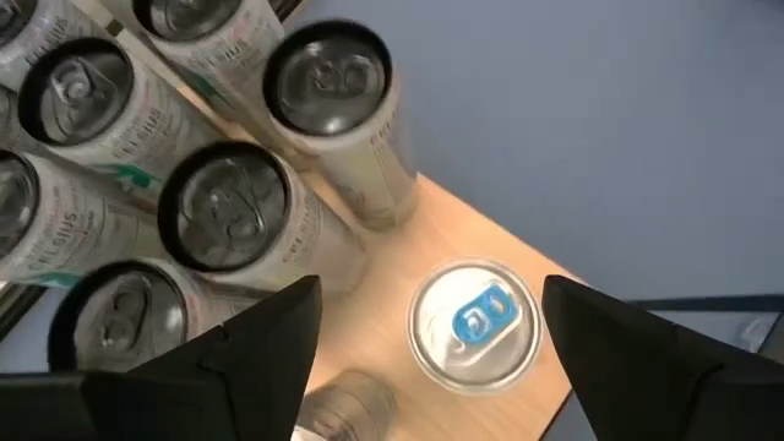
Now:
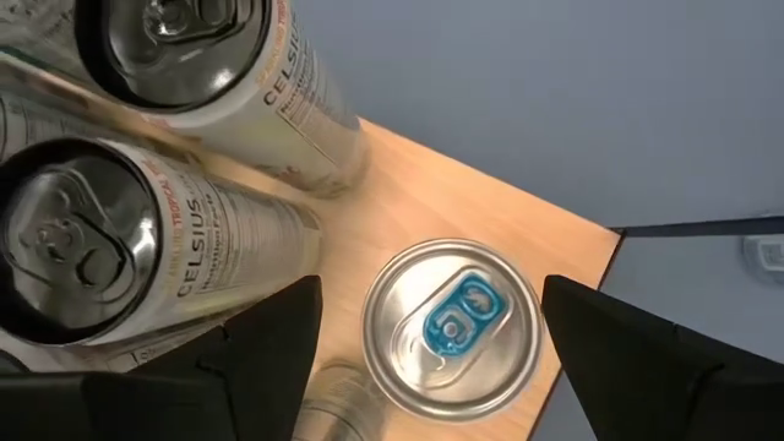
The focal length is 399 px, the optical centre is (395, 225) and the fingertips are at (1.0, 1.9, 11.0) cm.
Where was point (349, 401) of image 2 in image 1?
[360, 401]
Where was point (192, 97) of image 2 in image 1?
[325, 129]
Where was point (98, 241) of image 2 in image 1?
[245, 210]
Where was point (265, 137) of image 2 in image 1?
[358, 167]
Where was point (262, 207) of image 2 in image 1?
[335, 219]
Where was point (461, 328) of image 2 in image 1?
[480, 323]
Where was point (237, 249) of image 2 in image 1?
[319, 242]
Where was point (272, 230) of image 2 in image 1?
[341, 238]
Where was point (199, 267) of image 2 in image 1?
[300, 244]
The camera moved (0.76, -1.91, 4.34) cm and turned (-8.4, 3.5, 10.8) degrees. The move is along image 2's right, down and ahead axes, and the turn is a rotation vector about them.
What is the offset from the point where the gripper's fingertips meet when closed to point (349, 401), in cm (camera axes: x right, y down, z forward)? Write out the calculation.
In image 1: (360, 401)
Lens distortion: small
With the camera's turn undone = (360, 401) rotated by (8.4, -3.5, -10.8) degrees = (365, 341)
Disparity in y = 341 − 401 = -60 px
Pixels from centre = 341 − 225 = 116 px
Depth = (focal length × move down − pixels from centre × move ahead) / disparity = (399 × (-1.91) − 116 × 4.34) / (-60) = (-762.09 − 503.44) / (-60) = -1265.53 / (-60) = 21.1 cm
Right of the camera = (x − centre x) × depth / focal length = (349 − 395) × 21.1 / 399 = -2.4 cm
Down from the camera = (y − centre y) × depth / focal length = (401 − 225) × 21.1 / 399 = 9.3 cm
Offset = (right, down, depth) − fingertips = (-2.4, 9.3, 21.1) − (1.0, 1.9, 11.0) = (-3.4, 7.4, 10.1) cm
Between the fingers? no
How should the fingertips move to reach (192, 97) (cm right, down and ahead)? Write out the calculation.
In image 1: (325, 129)
Lens distortion: small
With the camera's turn undone = (325, 129) rotated by (8.4, -3.5, -10.8) degrees = (272, 81)
Disparity in x = 272 − 192 = 80 px
Pixels from centre = 272 − 395 = -123 px
Depth = (focal length × move right − pixels from centre × move ahead) / disparity = (399 × 0.76 − (-123) × 4.34) / 80 = (303.24 − (-533.82)) / 80 = 837.06 / 80 = 10.5 cm
Right of the camera = (x − centre x) × depth / focal length = (192 − 395) × 10.5 / 399 = -5.3 cm
Down from the camera = (y − centre y) × depth / focal length = (97 − 225) × 10.5 / 399 = -3.4 cm
Offset = (right, down, depth) − fingertips = (-5.3, -3.4, 10.5) − (1.0, 1.9, 11.0) = (-6.3, -5.3, -0.5) cm
Between the fingers? no
